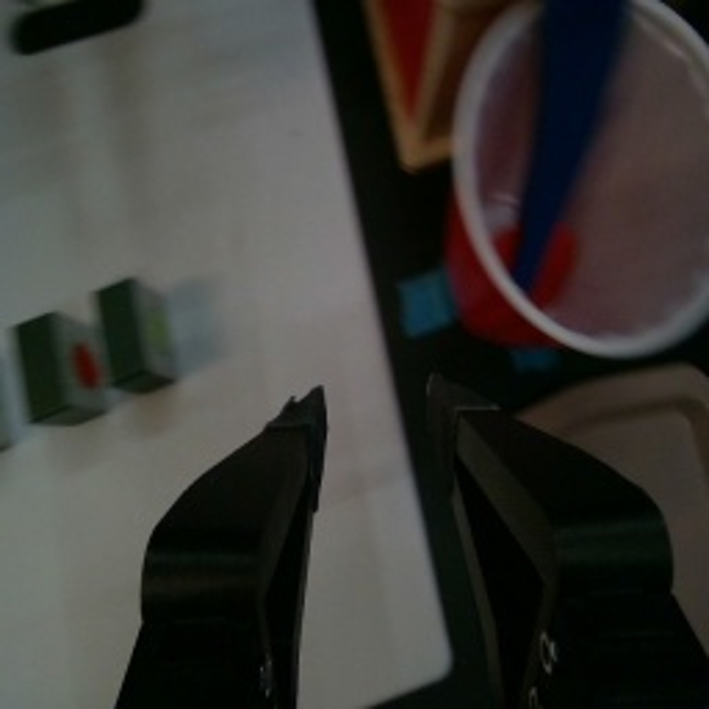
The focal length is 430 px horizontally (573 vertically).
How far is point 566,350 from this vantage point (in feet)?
0.801

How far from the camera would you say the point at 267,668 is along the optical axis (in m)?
0.078

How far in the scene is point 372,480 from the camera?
23.3 centimetres

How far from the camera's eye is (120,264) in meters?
0.242

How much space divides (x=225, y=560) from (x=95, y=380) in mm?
196

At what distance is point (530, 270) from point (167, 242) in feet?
0.631

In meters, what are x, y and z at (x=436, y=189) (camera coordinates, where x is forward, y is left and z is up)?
(0.252, -0.046, 0.072)

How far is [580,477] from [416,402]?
157 mm

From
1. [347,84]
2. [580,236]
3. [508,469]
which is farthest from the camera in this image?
[347,84]

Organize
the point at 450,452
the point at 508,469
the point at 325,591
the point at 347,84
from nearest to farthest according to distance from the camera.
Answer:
the point at 508,469
the point at 450,452
the point at 325,591
the point at 347,84

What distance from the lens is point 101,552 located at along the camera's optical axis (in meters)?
0.225

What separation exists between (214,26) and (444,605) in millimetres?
283

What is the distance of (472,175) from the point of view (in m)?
0.146

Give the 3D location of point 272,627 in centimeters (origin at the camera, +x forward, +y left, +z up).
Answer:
(9.8, 1.9, -4.7)

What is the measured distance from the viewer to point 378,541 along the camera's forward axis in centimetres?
23.0

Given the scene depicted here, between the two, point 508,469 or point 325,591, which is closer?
point 508,469

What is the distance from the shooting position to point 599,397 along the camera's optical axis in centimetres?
23.2

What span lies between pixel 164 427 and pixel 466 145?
185 mm

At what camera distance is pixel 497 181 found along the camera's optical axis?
0.196 metres

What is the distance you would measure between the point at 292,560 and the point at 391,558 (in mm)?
132

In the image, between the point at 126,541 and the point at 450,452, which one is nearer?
the point at 450,452

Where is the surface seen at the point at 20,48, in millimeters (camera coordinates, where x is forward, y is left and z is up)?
(254, 199, 136)

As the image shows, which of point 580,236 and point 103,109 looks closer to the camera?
point 580,236
